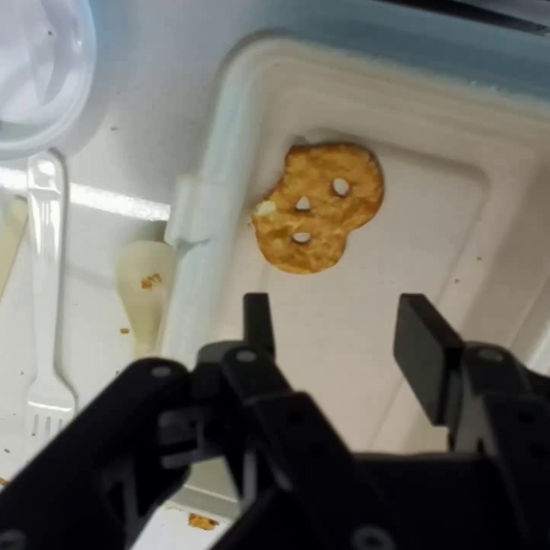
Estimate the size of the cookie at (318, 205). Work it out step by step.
Physical size ≈ 6.2 cm
Edges: (280, 271), (355, 144)
Size in pixels = √((355 − 280)² + (271 − 144)²) = 147 px
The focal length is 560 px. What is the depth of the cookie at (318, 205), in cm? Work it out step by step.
Depth = focal length × physical size ÷ size in pixels = 560 × 6.2 ÷ 147 = 23.6 cm
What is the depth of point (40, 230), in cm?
25.8
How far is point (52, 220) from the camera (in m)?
0.254
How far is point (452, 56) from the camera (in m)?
0.205
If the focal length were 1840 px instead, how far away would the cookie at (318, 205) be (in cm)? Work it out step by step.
Depth = focal length × physical size ÷ size in pixels = 1840 × 6.2 ÷ 147 = 77.6 cm
